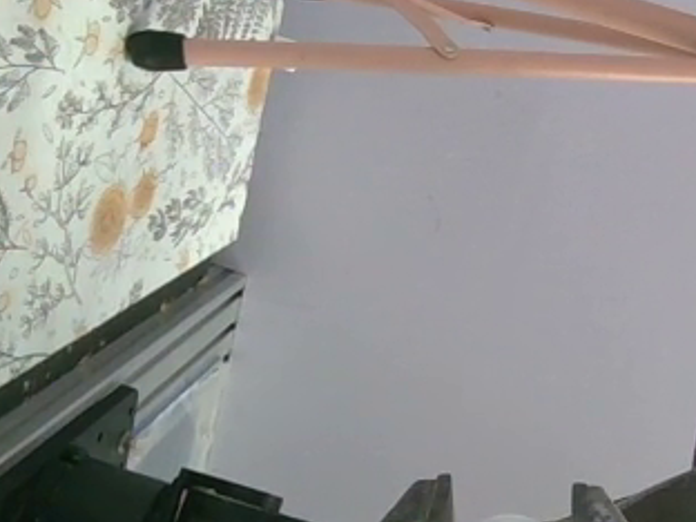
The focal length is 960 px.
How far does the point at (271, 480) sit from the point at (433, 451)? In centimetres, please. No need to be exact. Roughly 15 centimetres.
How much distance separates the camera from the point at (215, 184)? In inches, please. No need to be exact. 27 inches.
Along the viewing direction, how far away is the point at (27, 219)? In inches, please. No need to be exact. Looks like 18 inches.
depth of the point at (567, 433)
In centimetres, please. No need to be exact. Around 80 centimetres.
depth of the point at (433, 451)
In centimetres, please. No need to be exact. I'd say 83 centimetres.
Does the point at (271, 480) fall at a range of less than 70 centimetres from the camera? Nope.
